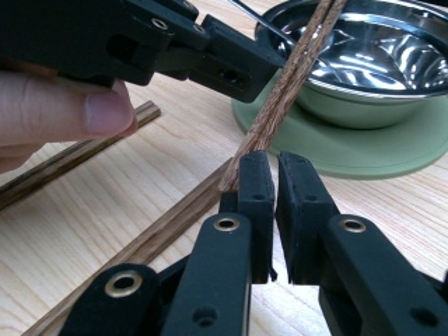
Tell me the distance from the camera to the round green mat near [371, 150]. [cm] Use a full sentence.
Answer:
The distance between the lens and the round green mat near [371, 150] is 17.9 cm.
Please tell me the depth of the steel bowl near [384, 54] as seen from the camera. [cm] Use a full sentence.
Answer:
The camera's distance to the steel bowl near [384, 54] comes out to 21.5 cm.
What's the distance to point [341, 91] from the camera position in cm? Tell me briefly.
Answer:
Point [341, 91] appears at a camera distance of 14.6 cm.
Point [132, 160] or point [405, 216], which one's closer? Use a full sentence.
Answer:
Of point [132, 160] and point [405, 216], the one nearer the lens is point [405, 216].
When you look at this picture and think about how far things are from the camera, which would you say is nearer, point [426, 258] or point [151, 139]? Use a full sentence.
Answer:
For point [426, 258] versus point [151, 139], closer to the camera is point [426, 258].
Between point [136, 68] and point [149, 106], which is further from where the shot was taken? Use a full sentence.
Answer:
Out of point [149, 106] and point [136, 68], the one further from the camera is point [149, 106].
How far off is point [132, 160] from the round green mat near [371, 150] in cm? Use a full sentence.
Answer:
The Euclidean distance from the round green mat near [371, 150] to point [132, 160] measures 14.8 cm.
